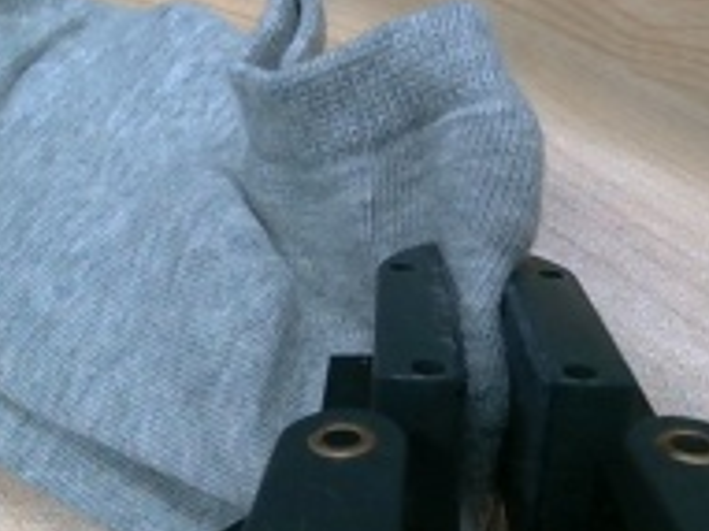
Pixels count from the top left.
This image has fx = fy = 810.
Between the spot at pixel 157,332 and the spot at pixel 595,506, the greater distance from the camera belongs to the spot at pixel 157,332.
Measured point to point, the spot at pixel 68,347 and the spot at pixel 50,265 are 2 cm apart.
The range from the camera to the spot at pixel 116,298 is 11 cm.
